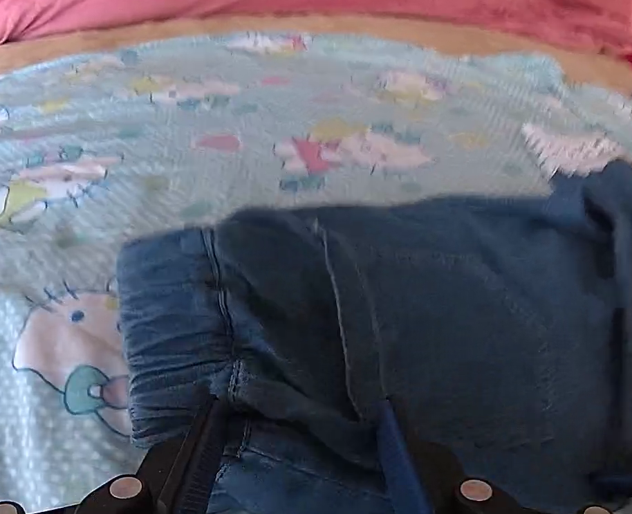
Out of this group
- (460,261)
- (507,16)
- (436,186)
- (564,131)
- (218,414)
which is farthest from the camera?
(507,16)

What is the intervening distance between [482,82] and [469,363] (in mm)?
423

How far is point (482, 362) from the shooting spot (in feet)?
0.527

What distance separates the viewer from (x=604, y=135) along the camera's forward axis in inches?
17.12

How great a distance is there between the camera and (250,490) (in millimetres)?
115

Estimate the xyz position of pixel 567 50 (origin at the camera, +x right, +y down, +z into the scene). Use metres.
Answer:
(0.608, -0.518, 0.816)

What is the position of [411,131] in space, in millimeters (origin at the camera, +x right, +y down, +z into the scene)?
(83, -110, 354)

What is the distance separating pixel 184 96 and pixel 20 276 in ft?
0.780

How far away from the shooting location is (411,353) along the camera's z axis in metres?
0.154

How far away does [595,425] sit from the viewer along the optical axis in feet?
0.492

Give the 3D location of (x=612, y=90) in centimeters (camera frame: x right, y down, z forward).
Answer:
(58.0, -34.6, 64.2)

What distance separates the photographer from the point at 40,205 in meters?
0.252

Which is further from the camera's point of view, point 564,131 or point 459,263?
point 564,131

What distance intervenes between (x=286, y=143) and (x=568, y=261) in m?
0.216

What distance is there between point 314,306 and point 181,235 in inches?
2.20

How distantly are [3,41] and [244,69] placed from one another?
0.618 meters

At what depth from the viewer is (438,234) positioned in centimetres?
21.3

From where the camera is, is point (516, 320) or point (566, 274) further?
point (566, 274)

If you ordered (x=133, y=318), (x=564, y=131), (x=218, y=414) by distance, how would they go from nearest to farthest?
1. (x=218, y=414)
2. (x=133, y=318)
3. (x=564, y=131)

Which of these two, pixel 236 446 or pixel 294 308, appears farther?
pixel 294 308

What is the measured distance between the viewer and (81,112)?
34.6 cm

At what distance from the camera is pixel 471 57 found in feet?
1.806

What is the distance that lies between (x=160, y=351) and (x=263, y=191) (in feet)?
0.543
